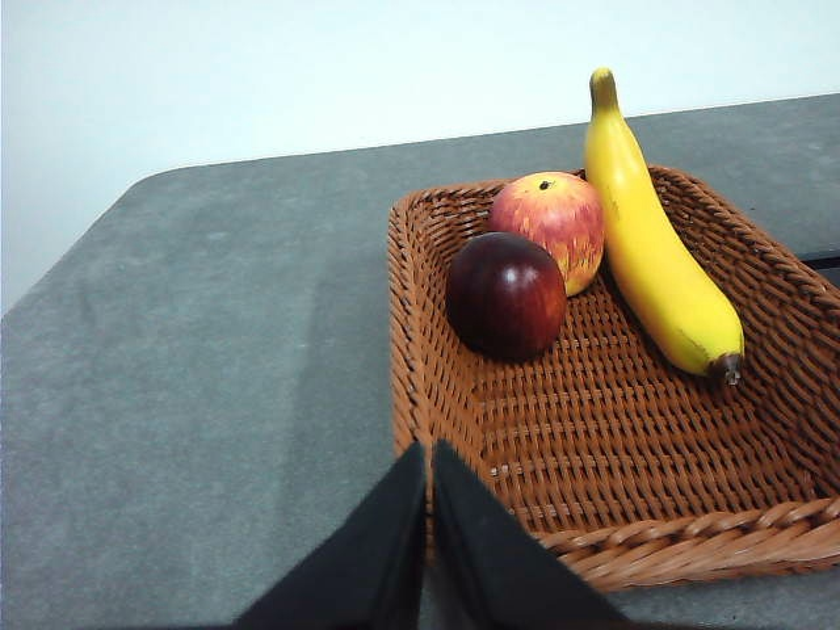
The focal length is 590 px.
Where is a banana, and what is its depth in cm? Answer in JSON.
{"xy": [680, 307], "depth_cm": 28.8}
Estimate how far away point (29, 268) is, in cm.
73.0
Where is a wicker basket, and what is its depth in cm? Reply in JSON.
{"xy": [651, 473], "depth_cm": 25.3}
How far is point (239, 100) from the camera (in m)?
0.657
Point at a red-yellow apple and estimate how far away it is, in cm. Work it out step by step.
Position in the image: (553, 209)
Opposite edges: (511, 182), (600, 258)
Size in pixels = sqrt((600 - 511)^2 + (258 - 182)^2) = 117 px
Physical size ≈ 6.9 cm
Depth = focal length * physical size / size in pixels = 590 * 6.9 / 117 = 34.8 cm
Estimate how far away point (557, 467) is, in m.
0.260
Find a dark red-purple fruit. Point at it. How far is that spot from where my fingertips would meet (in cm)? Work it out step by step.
Where the fingertips would meet: at (434, 459), depth ≈ 12.3 cm
Dark red-purple fruit: at (505, 292), depth ≈ 29.2 cm
Ahead = object depth - fingertip depth = 29.2 - 12.3 = 16.9 cm
Right of the fingertips ≈ 3.6 cm
Down from the fingertips ≈ -4.1 cm
Distance = sqrt(ahead^2 + right^2 + down^2) = sqrt(16.9^2 + 3.6^2 + (-4.1)^2) = 17.8 cm
